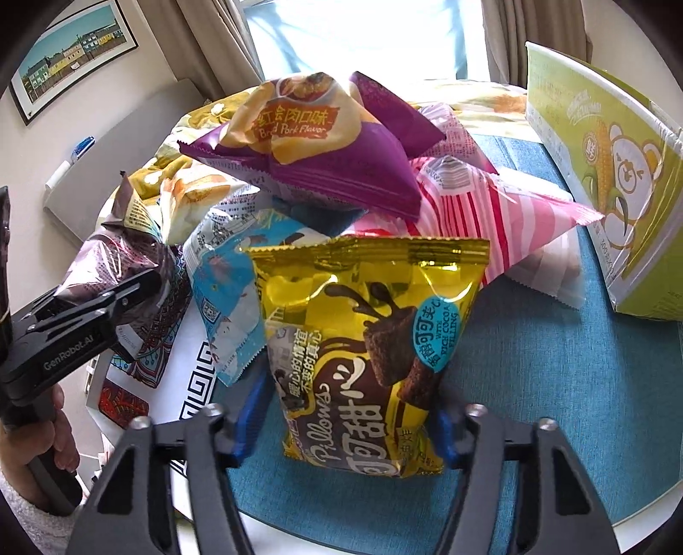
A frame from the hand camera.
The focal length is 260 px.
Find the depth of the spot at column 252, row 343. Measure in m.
It's roughly 0.136 meters from the lens.
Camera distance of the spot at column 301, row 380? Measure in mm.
I'd say 83 millimeters.
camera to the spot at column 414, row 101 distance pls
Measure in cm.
Around 64.6 centimeters.
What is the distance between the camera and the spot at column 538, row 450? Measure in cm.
5.0 centimeters from the camera.
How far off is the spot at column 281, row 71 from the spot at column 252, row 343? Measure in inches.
Approximately 63.6 inches.
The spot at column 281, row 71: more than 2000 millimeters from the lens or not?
No
